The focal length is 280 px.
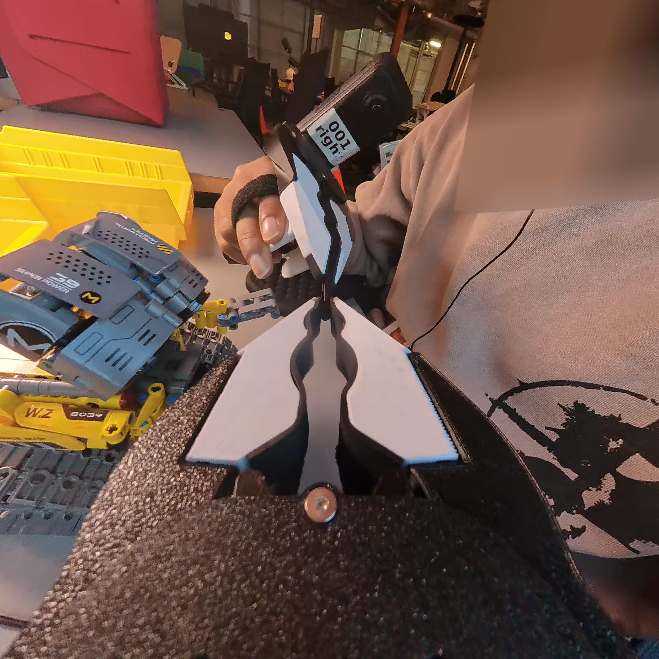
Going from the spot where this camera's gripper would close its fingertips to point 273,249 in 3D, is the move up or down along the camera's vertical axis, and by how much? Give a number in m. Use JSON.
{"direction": "up", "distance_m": 0.042}

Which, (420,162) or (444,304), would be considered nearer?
(444,304)

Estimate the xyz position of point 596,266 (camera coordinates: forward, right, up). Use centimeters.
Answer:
(17.3, 16.7, 3.9)

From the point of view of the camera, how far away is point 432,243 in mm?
282

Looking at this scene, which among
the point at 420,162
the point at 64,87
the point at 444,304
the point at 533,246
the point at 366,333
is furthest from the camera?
the point at 64,87

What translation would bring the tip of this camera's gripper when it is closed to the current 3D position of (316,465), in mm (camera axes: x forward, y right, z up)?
(86, -11, -132)

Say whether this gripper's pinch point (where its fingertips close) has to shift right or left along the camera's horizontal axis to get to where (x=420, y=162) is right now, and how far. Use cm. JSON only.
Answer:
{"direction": "right", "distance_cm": 10.2}

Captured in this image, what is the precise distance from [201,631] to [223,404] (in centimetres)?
4.6

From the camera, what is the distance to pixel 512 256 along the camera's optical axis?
208 millimetres

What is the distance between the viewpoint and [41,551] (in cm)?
17.0

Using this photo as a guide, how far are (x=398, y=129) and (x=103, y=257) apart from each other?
417.4cm

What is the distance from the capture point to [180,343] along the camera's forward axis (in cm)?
19.3

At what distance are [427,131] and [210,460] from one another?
371mm

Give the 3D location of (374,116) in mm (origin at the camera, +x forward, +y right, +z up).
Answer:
(215, 35, 166)

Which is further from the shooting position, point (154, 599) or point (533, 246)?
point (533, 246)

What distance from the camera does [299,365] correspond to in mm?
95

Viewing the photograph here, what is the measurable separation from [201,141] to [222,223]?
76.0 cm

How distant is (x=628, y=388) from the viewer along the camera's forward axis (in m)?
0.162

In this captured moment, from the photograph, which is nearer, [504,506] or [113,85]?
[504,506]

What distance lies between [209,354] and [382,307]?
288mm

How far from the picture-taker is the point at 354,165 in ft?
11.669

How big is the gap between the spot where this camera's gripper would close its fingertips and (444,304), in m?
0.148

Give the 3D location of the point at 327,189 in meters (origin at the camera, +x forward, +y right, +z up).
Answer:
(0.225, -0.001, 0.114)

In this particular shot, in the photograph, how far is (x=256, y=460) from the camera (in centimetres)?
6.4

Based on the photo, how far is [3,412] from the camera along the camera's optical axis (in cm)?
12.3

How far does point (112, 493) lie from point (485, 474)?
0.260 feet

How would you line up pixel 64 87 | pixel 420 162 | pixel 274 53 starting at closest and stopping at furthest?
pixel 420 162
pixel 64 87
pixel 274 53
